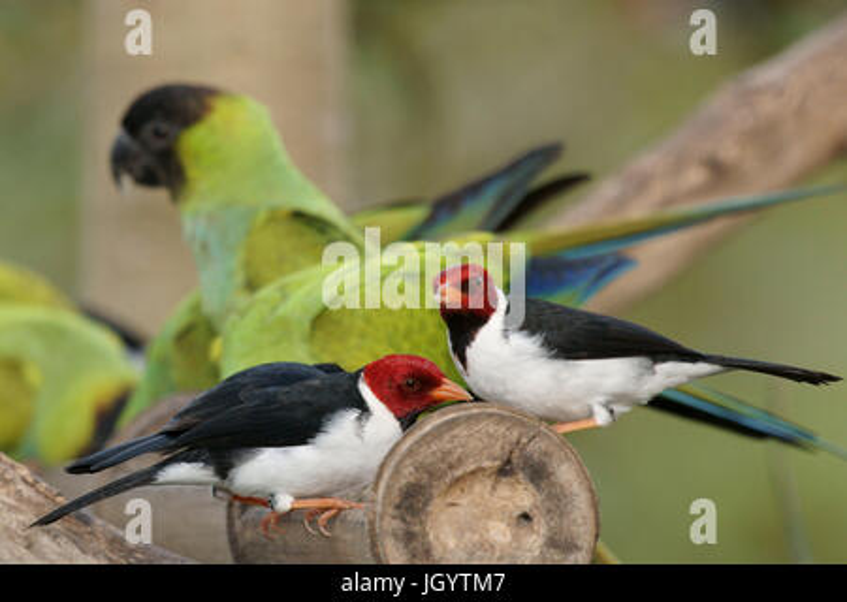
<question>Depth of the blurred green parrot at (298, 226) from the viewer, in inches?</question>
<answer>~34.0 inches</answer>
